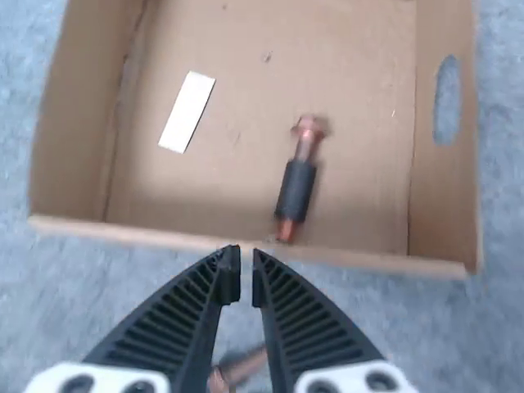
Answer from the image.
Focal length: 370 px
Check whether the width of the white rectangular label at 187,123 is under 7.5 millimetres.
Nope.

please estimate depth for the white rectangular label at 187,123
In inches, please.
Approx. 9 inches.

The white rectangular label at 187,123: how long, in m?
Approx. 0.05 metres.

